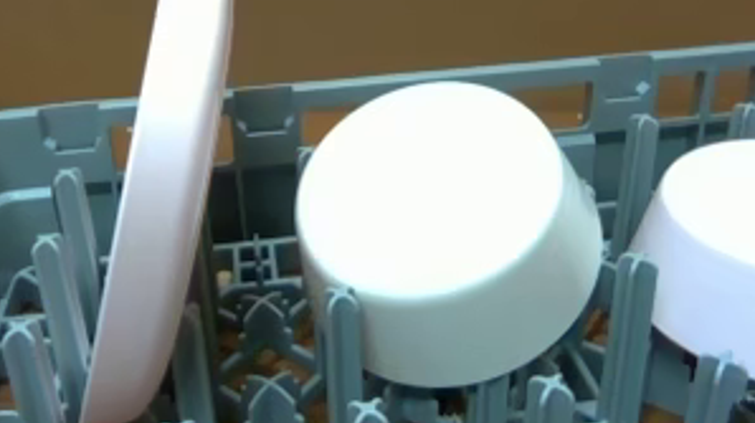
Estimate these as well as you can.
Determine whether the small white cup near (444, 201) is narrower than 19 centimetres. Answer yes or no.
yes
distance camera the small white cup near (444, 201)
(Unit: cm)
approximately 28.3 centimetres
